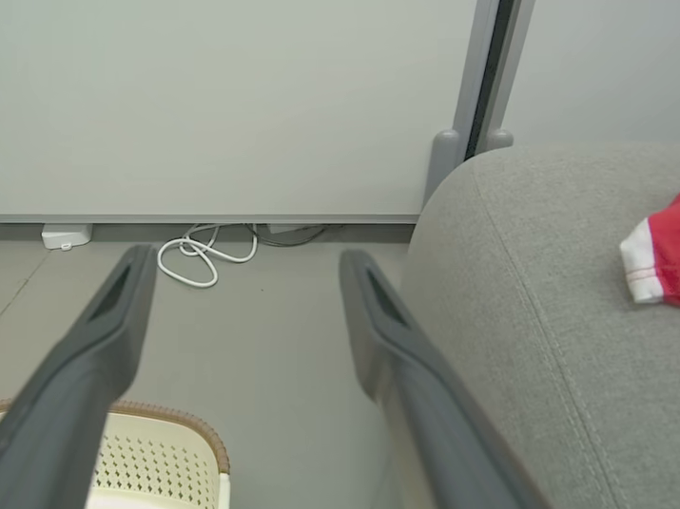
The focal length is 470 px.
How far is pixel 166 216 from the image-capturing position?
0.814m

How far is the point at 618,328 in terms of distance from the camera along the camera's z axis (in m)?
0.285

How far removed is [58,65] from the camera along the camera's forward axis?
0.628 m

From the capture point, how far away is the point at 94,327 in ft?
0.249

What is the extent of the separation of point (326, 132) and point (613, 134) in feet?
1.432

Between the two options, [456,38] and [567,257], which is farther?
[456,38]

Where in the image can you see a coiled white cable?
(204,256)

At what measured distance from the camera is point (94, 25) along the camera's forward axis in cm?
59.9

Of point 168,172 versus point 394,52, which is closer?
point 394,52

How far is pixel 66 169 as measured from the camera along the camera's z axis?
737 mm

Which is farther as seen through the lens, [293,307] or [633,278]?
[293,307]

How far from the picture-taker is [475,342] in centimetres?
34.4

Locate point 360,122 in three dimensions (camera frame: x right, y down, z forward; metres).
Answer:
(0.030, -0.207, 0.731)

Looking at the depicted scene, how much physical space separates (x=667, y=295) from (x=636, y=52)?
55.4 centimetres

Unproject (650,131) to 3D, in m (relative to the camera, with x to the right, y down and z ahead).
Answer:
(0.464, -0.187, 0.771)

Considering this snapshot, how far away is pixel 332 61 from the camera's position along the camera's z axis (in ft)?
2.192

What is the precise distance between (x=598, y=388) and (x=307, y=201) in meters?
0.607

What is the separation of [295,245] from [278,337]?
230mm
